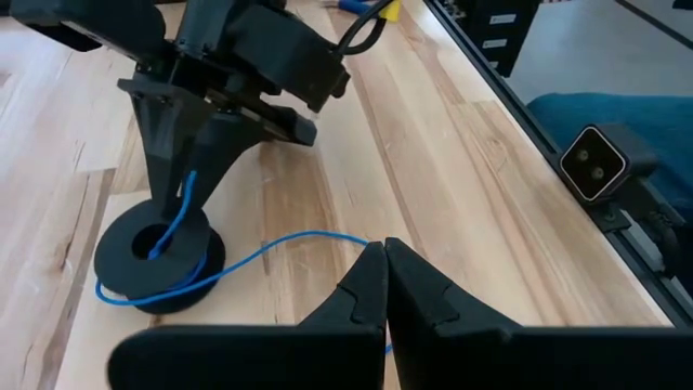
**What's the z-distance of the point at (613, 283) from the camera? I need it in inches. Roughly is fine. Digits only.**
10

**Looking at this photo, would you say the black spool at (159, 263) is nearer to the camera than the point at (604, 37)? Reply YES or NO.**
YES.

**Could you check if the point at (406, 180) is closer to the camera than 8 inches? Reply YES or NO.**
NO.

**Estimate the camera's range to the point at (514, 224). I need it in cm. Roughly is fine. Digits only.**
29

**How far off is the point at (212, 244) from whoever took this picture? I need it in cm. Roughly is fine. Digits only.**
25

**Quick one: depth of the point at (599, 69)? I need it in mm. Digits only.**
1660

